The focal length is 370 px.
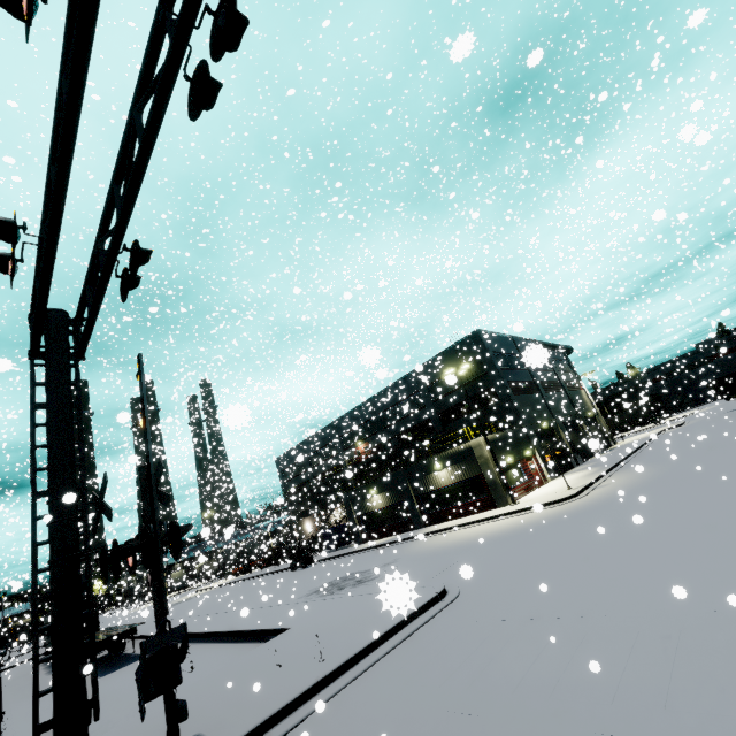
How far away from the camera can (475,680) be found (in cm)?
612

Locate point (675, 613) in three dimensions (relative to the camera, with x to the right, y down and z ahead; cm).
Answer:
(502, 401, 601)

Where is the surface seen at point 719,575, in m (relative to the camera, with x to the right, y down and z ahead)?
(6.40, 3.78, 6.70)

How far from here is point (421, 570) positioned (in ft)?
51.7

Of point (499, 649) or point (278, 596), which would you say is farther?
point (278, 596)

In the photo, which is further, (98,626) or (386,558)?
(98,626)

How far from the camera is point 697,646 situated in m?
5.03

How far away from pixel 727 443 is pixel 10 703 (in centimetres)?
3979

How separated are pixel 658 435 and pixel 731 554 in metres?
42.6

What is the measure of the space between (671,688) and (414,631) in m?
5.95

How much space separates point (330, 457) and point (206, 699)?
42.7 m

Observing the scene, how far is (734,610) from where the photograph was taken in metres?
5.55

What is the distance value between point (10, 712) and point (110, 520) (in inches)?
742

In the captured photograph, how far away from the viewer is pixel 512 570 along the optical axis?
11.3 metres

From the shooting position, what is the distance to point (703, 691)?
424cm

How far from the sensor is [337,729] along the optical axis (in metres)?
6.12

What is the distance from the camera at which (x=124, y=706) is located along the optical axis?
12.2m

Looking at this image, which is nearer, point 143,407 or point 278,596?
point 143,407

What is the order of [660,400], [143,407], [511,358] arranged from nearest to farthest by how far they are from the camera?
[143,407] → [511,358] → [660,400]

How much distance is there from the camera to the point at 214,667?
13.1m

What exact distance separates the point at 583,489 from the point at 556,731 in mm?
19514

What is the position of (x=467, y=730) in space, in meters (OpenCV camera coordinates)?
(1.35, 4.91, 4.98)

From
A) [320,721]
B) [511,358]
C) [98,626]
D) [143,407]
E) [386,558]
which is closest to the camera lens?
[320,721]
